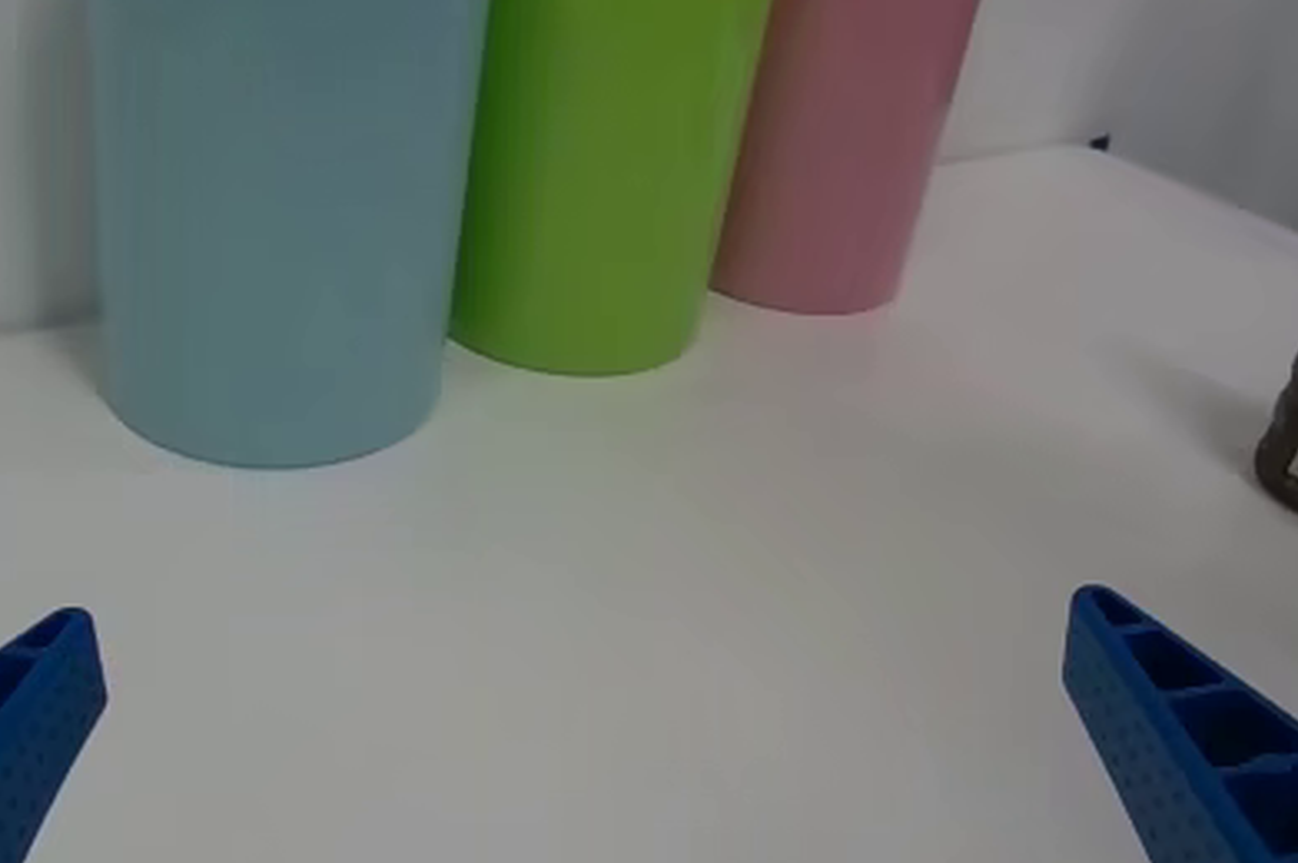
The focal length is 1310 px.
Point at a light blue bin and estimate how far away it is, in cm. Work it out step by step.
Position in the image: (283, 111)
Endpoints: (97, 159), (466, 159)
Size in pixels = 466 - 97 = 369 px
Real size ≈ 13.8 cm
Distance from the camera = focal length · real size / size in pixels = 1310 · 13.8 / 369 = 49.0 cm
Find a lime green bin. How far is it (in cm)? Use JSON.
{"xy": [619, 58], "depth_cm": 54.7}
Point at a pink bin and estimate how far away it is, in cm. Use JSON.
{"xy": [874, 14], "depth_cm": 63.2}
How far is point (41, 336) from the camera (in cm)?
58.9
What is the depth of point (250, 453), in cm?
51.5
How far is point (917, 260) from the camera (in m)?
0.803
